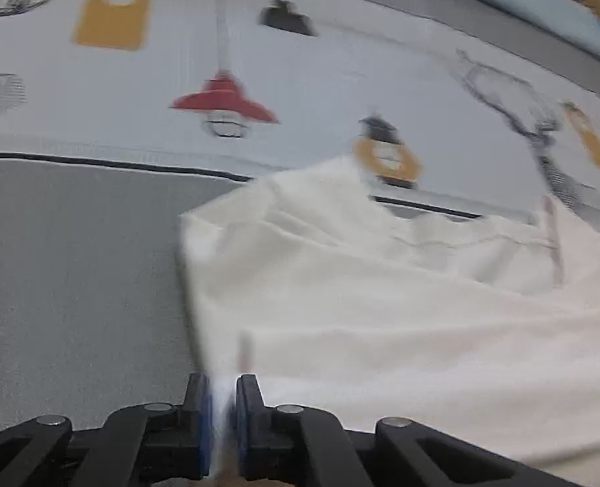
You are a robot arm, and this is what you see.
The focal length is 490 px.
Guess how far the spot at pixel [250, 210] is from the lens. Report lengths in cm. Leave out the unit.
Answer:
27.5
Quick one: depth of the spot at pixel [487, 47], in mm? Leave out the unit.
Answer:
610
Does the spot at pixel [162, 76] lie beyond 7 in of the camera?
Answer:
Yep
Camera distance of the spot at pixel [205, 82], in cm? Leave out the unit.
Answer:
36.4
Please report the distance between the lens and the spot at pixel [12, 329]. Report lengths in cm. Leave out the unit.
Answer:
21.7
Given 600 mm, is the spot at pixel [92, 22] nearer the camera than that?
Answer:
Yep
